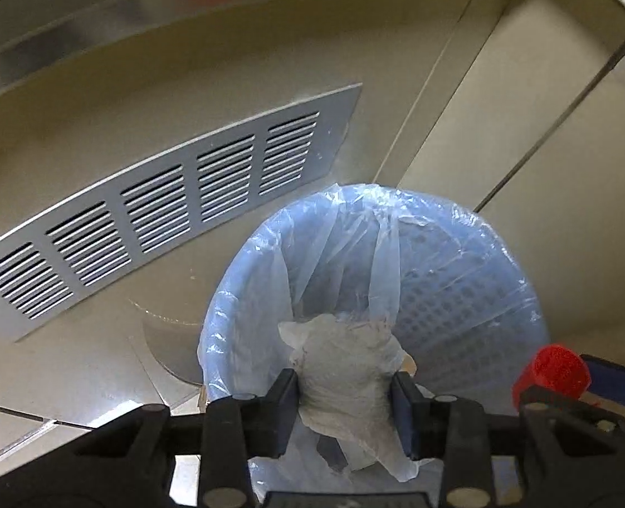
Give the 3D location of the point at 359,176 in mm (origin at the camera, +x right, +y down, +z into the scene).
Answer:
(35, -58, 309)

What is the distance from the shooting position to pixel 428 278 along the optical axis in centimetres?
34.3

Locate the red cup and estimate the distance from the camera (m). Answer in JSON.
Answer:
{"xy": [553, 372], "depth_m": 0.165}

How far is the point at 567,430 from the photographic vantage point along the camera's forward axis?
0.247ft

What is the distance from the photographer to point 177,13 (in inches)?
4.33

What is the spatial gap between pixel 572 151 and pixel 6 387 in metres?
0.407

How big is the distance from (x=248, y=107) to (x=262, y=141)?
28mm

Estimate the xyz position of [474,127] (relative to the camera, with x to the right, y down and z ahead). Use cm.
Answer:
(11.6, -9.4, 27.7)

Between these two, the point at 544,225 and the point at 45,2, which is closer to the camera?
the point at 45,2

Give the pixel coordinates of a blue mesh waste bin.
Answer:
(469,283)

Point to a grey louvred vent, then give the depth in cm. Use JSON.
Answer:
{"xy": [146, 211], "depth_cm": 18.9}

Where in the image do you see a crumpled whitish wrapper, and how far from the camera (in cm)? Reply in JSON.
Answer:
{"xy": [347, 367], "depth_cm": 13.9}

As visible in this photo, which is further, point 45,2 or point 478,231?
point 478,231

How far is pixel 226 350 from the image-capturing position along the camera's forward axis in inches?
9.40

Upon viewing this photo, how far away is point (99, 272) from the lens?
7.94 inches

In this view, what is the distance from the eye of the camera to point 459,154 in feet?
0.992

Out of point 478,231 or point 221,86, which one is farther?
point 478,231

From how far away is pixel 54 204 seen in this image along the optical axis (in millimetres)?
145

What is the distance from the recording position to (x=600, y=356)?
0.826ft

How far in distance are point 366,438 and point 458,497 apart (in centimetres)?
7.8

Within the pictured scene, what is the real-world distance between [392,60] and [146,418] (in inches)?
7.78
